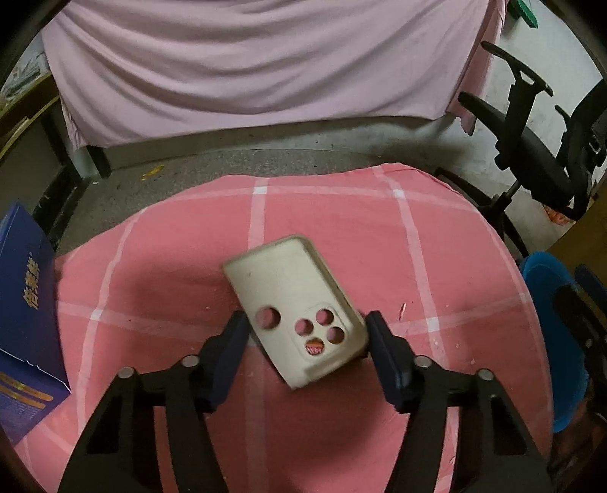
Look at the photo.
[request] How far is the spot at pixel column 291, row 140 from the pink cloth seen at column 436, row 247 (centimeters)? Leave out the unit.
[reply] 90.2
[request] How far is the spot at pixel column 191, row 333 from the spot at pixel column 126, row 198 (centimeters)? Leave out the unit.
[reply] 99.0
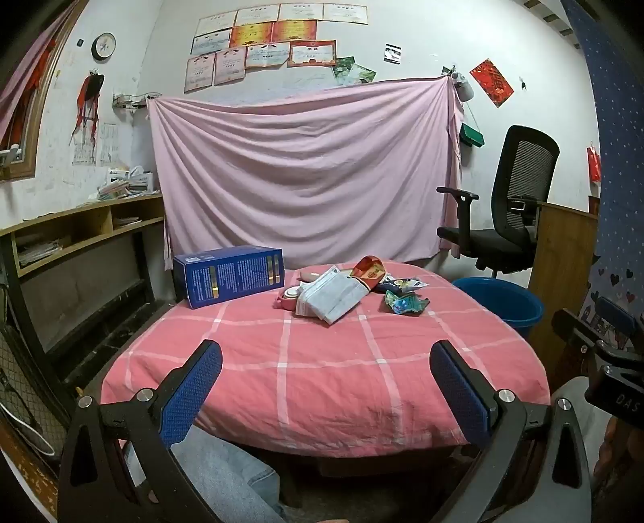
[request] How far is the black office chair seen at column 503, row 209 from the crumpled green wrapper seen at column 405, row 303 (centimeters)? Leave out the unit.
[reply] 70.1
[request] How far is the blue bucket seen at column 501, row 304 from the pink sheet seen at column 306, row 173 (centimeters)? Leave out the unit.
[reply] 103.3
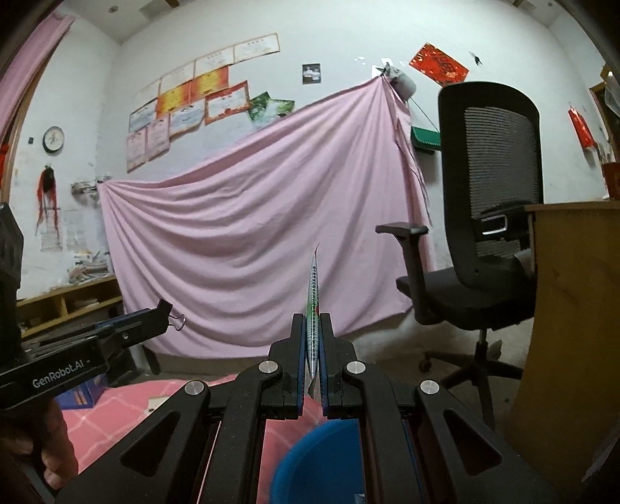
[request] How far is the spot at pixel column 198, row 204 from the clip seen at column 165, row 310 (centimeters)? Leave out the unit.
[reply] 103.0
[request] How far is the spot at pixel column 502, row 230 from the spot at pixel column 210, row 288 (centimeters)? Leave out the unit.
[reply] 115.2
